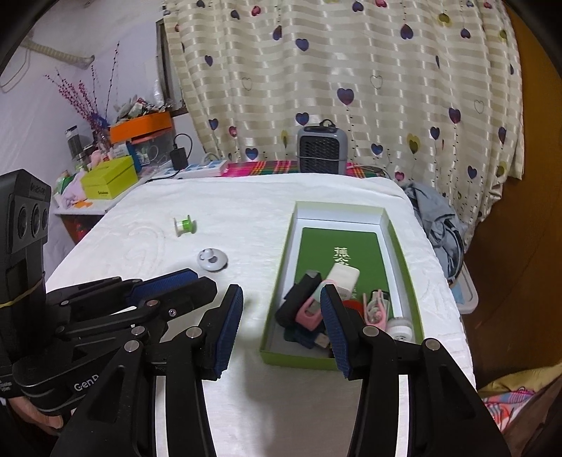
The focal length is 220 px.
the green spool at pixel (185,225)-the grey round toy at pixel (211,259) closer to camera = grey round toy
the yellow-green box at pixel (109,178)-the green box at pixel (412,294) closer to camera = green box
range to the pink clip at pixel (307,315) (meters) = 0.184
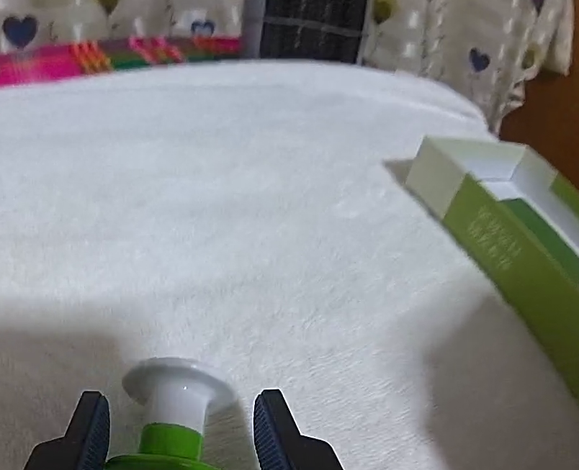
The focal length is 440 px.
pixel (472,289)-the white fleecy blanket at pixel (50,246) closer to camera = white fleecy blanket at pixel (50,246)
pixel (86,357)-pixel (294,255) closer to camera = pixel (86,357)
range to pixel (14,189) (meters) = 0.184
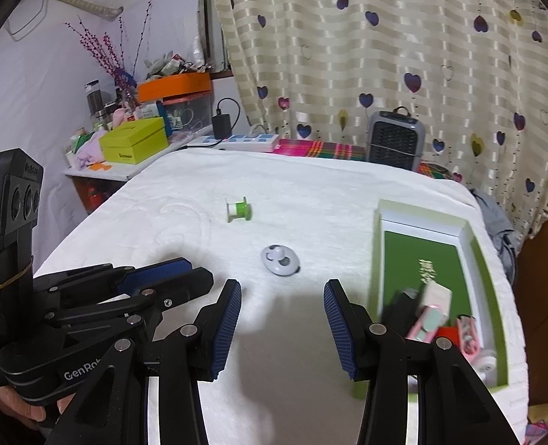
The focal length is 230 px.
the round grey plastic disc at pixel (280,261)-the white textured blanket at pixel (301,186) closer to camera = round grey plastic disc
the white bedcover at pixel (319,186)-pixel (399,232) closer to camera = pixel (399,232)
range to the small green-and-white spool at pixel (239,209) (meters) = 0.320
